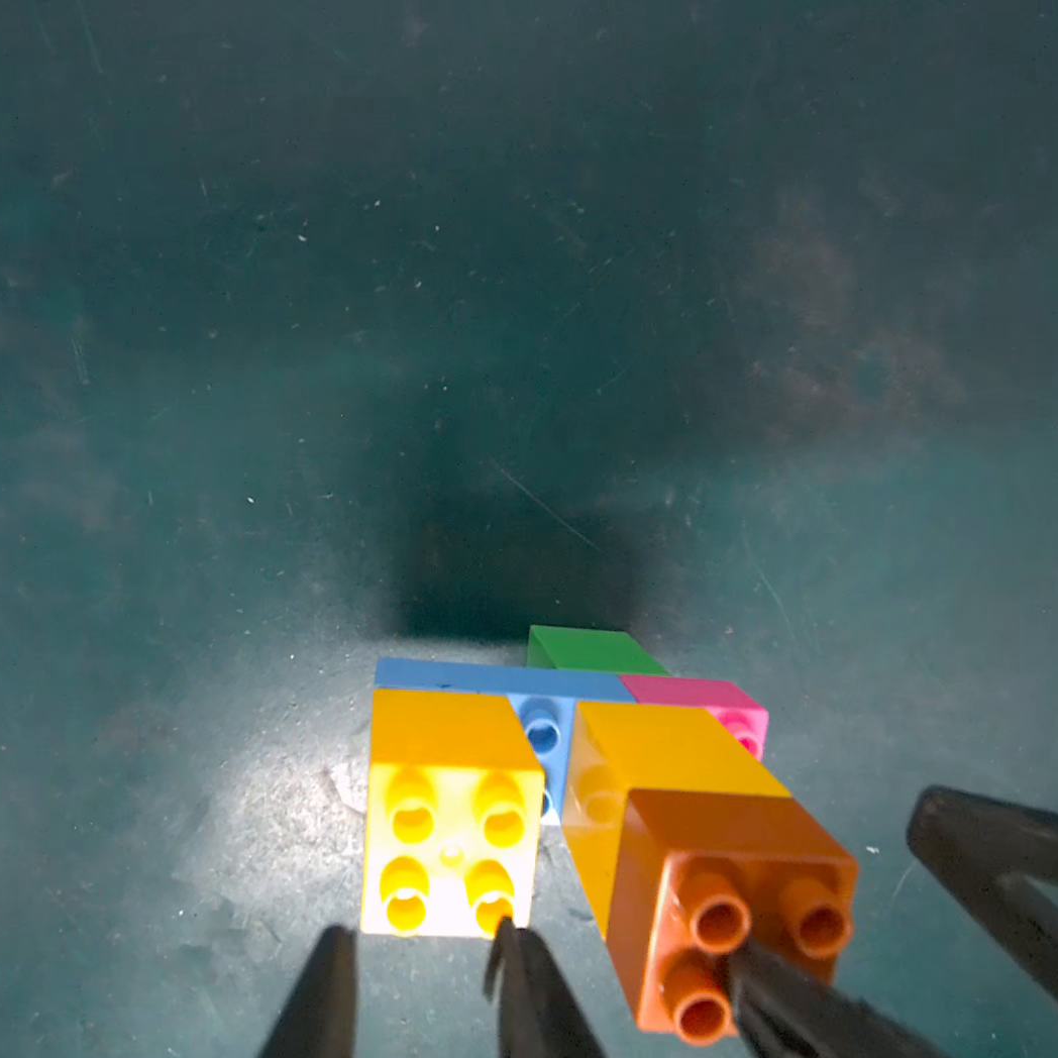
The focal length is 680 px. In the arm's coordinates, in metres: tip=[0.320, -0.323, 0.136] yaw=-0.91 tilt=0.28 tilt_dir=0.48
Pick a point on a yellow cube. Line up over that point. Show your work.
Yellow cube: pixel (449, 840)
Spot straight below the gripper: (421, 857)
Offset right in the image ≈ 0.005 m
Offset up in the image ≈ 0.003 m
Image right, in the arm's axes = (cos(yaw), sin(yaw)) = (cos(-0.91), sin(-0.91)) = (0.614, -0.790)
Image up, in the arm's axes = (-sin(yaw), cos(yaw)) = (0.790, 0.614)
Move = offset right · image right + offset up · image up = 0.005 · (0.614, -0.790) + 0.003 · (0.790, 0.614) = (0.005, -0.002) m
New position = tip + move = (0.320, -0.323) + (0.005, -0.002) = (0.325, -0.325) m
Length of the move = √(0.005² + (-0.002)²) = 0.005 m
Lined up already (within 0.02 m)? 0.005 < 0.02, so yes
